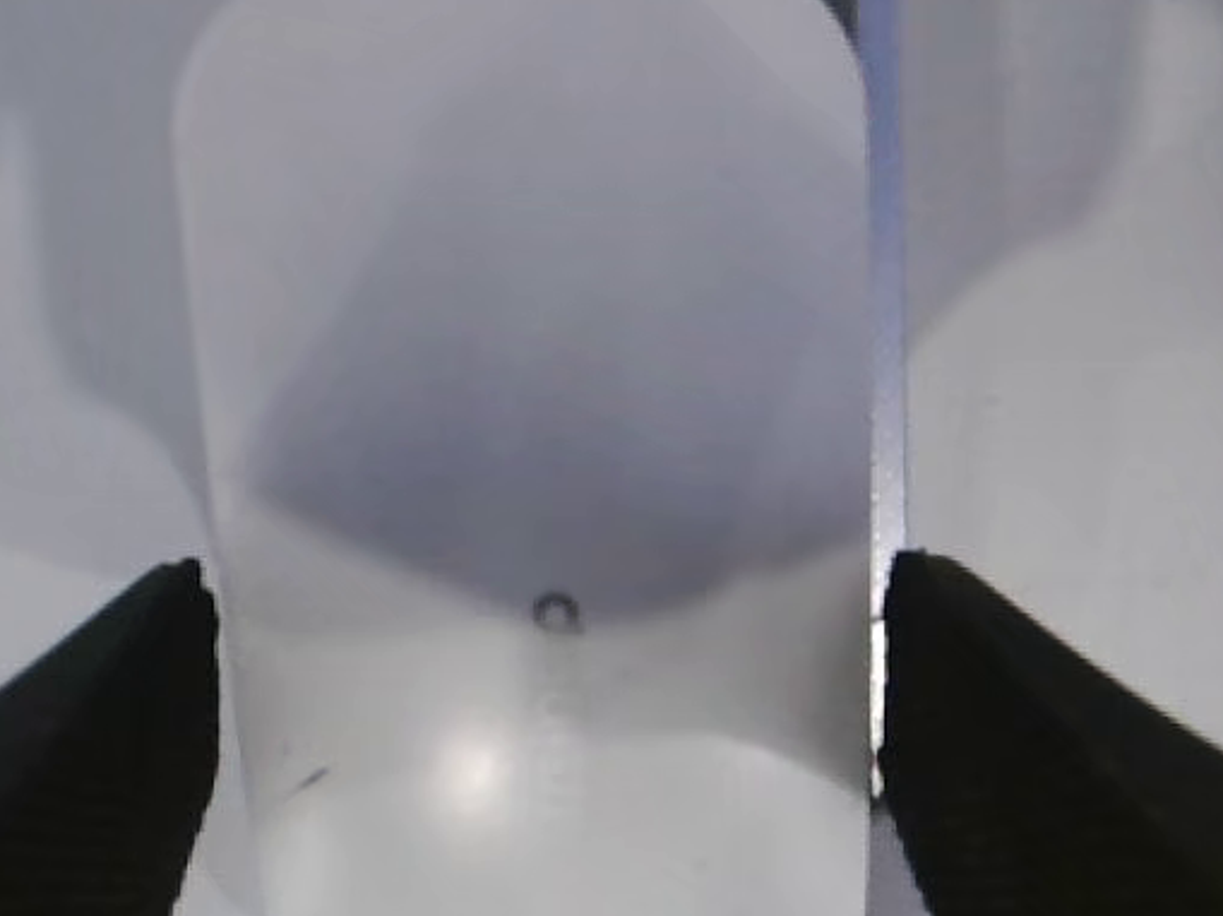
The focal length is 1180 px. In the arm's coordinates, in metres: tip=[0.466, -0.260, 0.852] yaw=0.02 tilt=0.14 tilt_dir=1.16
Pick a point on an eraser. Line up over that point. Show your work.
Eraser: pixel (532, 332)
Where the gripper would land: (546, 631)
Error right in the picture ≈ -0.001 m
Error up in the picture ≈ 0.031 m
Picture right, in the arm's axes = (cos(yaw), sin(yaw)) = (cos(0.02), sin(0.02)) = (1.000, 0.020)
Picture up, in the arm's axes = (-sin(yaw), cos(yaw)) = (-0.020, 1.000)
Move = error right · picture right + error up · picture up = -0.001 · (1.000, 0.020) + 0.031 · (-0.020, 1.000) = (-0.002, 0.031) m
Target = tip + move = (0.466, -0.260) + (-0.002, 0.031) = (0.464, -0.229) m
Length of the move = √((-0.002)² + 0.031²) = 0.031 m
Already lined up (within 0.02 m)? 0.031 ≥ 0.02, so no
